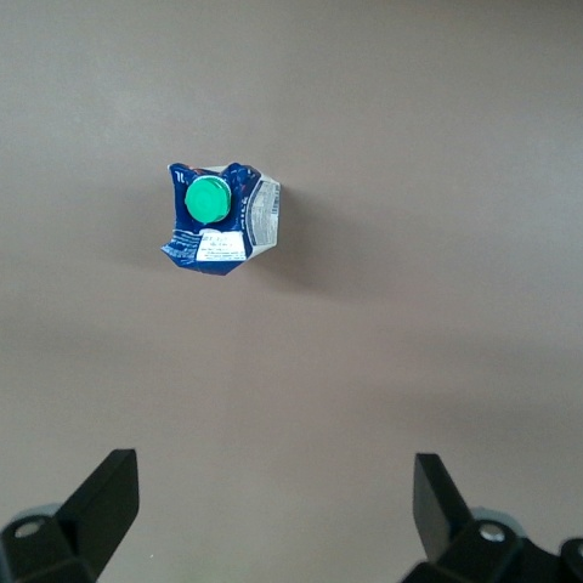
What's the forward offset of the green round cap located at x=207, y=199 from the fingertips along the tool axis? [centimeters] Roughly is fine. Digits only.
18
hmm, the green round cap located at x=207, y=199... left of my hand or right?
left
